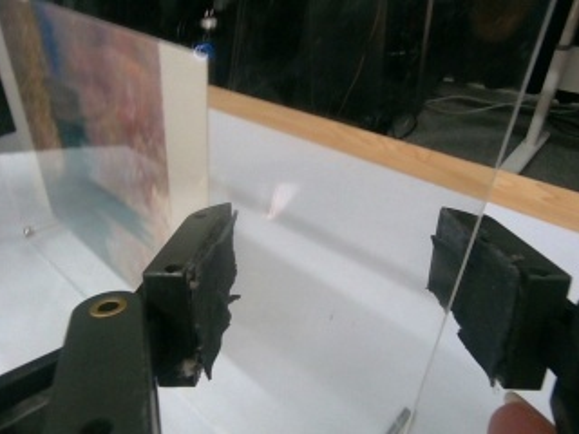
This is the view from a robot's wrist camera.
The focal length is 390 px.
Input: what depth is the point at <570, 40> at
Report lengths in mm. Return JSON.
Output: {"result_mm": 1277}
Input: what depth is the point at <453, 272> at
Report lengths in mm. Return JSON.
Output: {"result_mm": 78}
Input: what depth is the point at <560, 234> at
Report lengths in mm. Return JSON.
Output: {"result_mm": 294}
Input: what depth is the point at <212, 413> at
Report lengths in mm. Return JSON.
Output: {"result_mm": 204}
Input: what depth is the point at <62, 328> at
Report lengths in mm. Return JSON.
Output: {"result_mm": 262}
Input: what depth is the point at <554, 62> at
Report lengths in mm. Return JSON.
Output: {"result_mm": 1333}
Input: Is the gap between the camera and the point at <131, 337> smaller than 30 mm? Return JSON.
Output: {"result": false}
